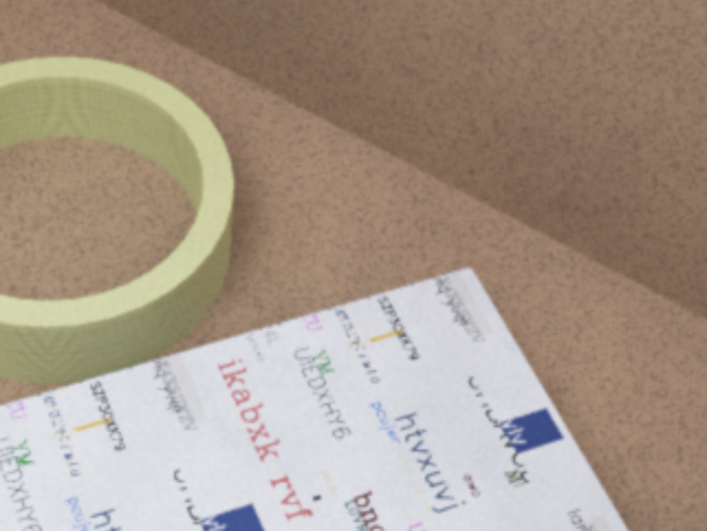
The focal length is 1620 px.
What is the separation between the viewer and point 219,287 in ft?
1.383

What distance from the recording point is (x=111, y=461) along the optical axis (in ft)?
1.201

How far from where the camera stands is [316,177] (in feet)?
1.479

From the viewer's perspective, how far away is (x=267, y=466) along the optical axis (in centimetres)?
36.9

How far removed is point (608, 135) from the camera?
0.407 m

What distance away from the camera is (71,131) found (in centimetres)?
45.1

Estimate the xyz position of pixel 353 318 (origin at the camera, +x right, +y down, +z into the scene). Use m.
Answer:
(0.000, 0.013, 0.397)

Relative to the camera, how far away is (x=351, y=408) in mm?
381

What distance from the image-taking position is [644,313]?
43.1 centimetres

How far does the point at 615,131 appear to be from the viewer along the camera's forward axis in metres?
0.405
